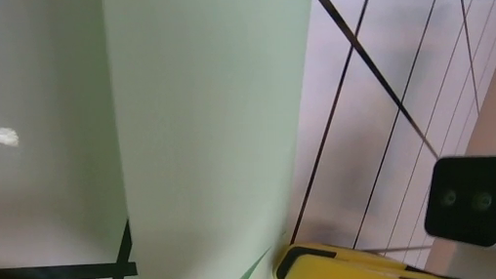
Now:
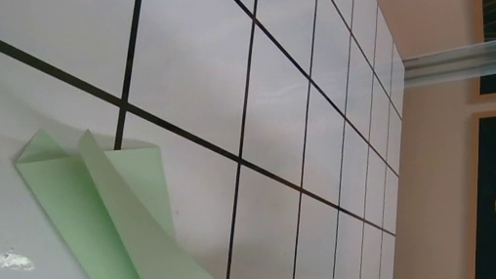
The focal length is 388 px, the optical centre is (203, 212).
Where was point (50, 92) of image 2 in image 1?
out of view
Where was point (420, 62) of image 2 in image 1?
out of view
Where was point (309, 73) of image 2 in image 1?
out of view
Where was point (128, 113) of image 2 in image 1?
out of view
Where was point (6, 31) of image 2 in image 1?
out of view
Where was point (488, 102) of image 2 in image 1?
out of view
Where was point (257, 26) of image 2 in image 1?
out of view
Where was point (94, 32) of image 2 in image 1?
out of view
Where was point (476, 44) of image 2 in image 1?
out of view
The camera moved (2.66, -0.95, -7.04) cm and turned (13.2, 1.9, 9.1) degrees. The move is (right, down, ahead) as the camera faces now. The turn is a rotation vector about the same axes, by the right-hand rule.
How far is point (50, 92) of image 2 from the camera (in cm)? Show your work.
Same point in image 1: out of view, so can't triangulate
Depth by eye ~ 14.6 cm
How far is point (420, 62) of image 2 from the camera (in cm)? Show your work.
Same point in image 1: out of view, so can't triangulate
Depth by eye ~ 70.4 cm
